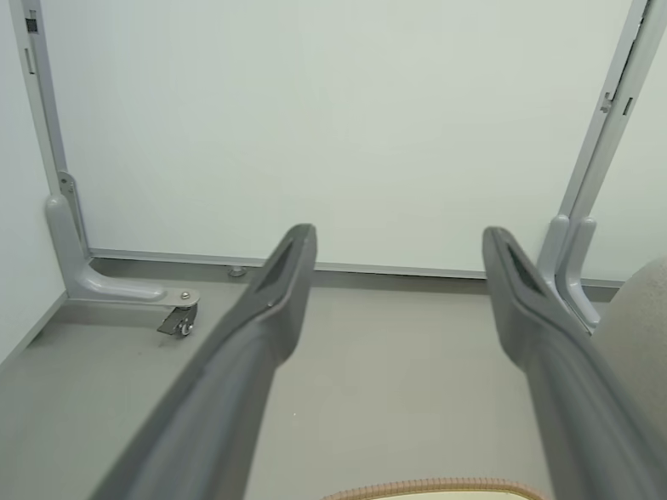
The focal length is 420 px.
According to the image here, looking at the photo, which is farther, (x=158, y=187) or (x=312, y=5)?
(x=158, y=187)

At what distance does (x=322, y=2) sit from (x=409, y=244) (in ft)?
1.579

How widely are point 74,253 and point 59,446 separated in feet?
0.938

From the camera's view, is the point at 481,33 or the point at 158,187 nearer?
the point at 481,33

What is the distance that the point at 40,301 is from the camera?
689 mm

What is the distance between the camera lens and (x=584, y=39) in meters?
0.649

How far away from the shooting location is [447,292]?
0.957 metres

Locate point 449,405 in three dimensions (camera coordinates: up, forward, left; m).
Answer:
(-0.262, 0.704, -0.198)

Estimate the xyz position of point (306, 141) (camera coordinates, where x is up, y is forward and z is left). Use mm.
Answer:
(196, 750, 46)

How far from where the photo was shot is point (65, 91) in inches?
27.74

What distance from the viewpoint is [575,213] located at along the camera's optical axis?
82.7 centimetres

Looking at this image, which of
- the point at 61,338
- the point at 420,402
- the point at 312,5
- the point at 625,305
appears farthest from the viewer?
the point at 61,338

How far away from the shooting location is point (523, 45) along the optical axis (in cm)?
65.7

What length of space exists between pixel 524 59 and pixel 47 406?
0.944 m

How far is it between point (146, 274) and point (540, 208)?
2.765 feet

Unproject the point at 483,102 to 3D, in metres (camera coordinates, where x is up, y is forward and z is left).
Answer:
(0.267, 0.709, -0.272)

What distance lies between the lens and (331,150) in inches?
29.93

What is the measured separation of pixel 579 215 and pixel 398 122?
0.448 meters

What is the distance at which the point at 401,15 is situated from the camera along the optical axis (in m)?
0.637

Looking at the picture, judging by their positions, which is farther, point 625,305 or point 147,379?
point 147,379

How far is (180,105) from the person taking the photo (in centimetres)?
71.7

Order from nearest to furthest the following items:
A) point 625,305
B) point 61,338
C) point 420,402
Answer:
point 625,305 < point 420,402 < point 61,338

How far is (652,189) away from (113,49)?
1044mm
